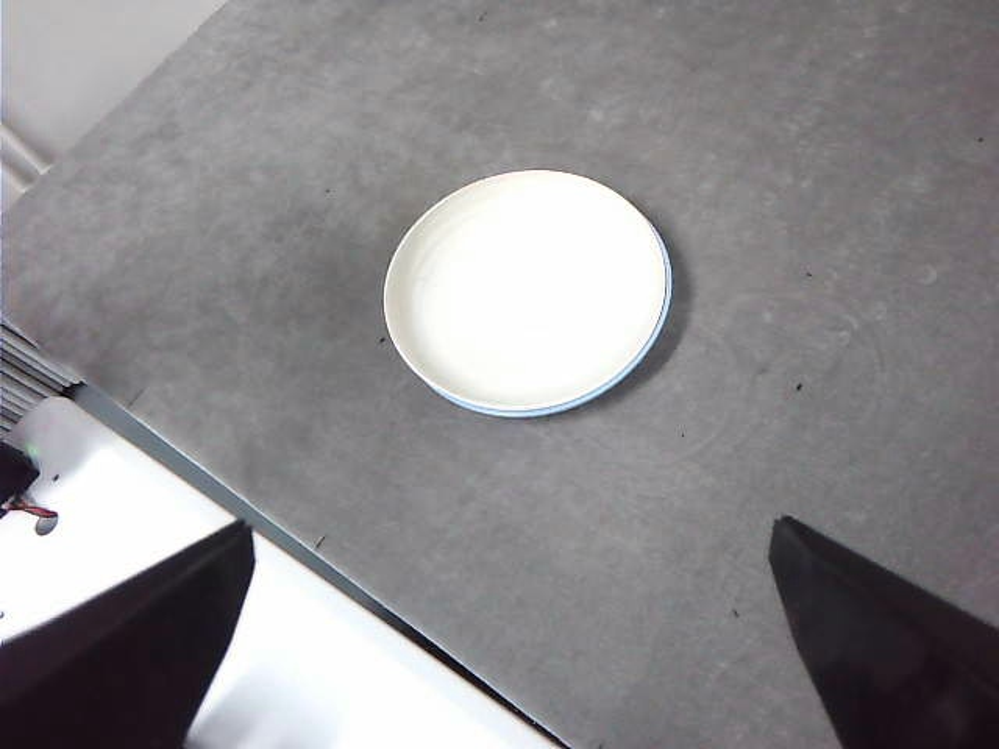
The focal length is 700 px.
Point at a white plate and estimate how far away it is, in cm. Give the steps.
Pixel: (528, 284)
Opposite edges: (433, 387), (621, 198)
Span in the image = √((621 − 433)² + (387 − 198)²) = 267 px
Actual span ≈ 19.6 cm
Depth = focal length × actual span / span in the image = 700 × 19.6 / 267 = 51.4 cm
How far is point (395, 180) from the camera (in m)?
0.613
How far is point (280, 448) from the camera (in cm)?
51.3
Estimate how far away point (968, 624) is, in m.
0.085
